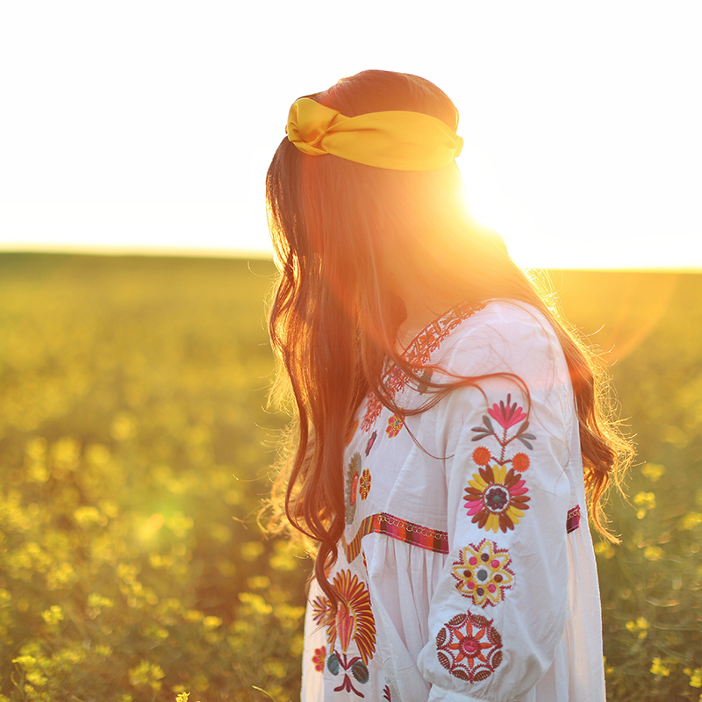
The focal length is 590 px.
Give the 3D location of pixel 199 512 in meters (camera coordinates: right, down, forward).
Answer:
(-0.98, 1.04, 3.84)

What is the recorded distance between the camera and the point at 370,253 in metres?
1.35

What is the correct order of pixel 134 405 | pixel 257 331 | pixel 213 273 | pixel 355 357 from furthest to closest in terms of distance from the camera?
pixel 213 273, pixel 257 331, pixel 134 405, pixel 355 357

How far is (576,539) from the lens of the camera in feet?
4.52

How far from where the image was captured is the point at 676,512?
3043mm

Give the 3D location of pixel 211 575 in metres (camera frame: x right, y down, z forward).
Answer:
(-0.84, 1.34, 3.56)

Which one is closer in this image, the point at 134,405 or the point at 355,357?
the point at 355,357

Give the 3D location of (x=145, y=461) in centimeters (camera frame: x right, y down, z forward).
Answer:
(-169, 91, 490)

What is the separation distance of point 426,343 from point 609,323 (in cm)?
1157

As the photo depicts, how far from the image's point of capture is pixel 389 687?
1.28 meters

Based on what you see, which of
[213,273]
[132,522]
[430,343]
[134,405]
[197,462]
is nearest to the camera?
[430,343]

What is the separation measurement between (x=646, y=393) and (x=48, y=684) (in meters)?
5.28

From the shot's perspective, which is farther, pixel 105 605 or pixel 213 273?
pixel 213 273

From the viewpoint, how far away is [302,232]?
146cm

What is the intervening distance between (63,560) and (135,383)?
14.2ft

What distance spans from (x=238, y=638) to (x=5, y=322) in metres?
11.3

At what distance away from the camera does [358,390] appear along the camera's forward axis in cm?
159

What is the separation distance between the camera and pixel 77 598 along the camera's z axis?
3.00 meters

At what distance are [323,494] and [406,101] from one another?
3.24 ft

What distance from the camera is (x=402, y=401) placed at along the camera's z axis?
51.6 inches

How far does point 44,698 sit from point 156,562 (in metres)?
0.79

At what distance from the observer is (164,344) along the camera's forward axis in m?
10.2

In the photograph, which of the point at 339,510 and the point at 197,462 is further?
the point at 197,462
